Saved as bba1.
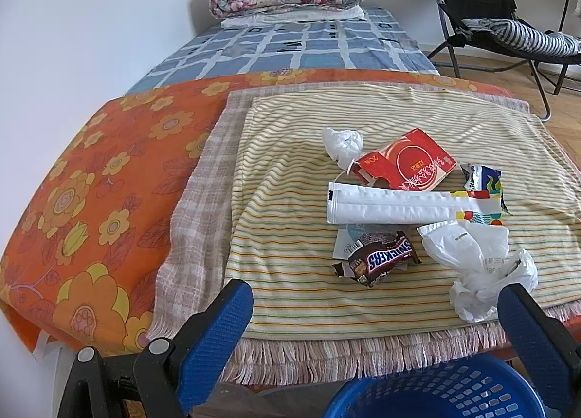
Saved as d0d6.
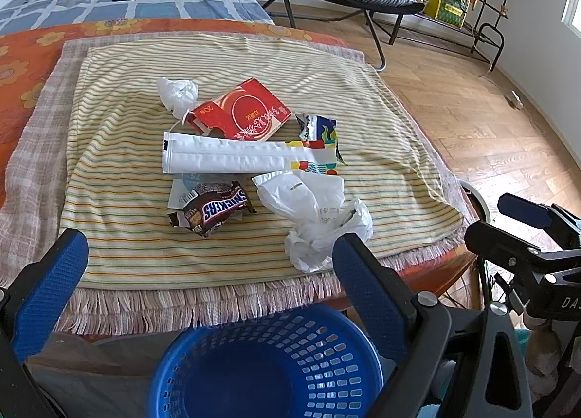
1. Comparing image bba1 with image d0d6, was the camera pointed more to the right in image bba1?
no
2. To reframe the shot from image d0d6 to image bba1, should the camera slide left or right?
left
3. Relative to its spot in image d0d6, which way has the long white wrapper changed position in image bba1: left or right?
right
